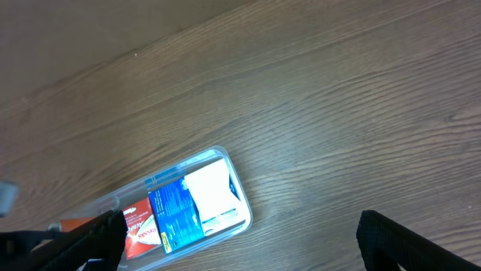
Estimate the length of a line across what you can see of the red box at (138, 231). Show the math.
True size ~ 8.7 cm
Endpoints: (131, 205), (145, 252)
Apparent size = sqrt((145 - 131)**2 + (252 - 205)**2) = 49 px
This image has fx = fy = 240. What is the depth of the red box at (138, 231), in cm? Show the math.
Distance from the camera = focal length * true size / apparent size = 240 * 8.7 / 49 = 42.6 cm
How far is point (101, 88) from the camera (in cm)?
58.0
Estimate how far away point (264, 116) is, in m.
0.475
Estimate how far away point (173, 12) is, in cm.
51.7
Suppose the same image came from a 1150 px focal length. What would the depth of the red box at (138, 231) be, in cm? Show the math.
Distance from the camera = focal length * true size / apparent size = 1150 * 8.7 / 49 = 204.2 cm
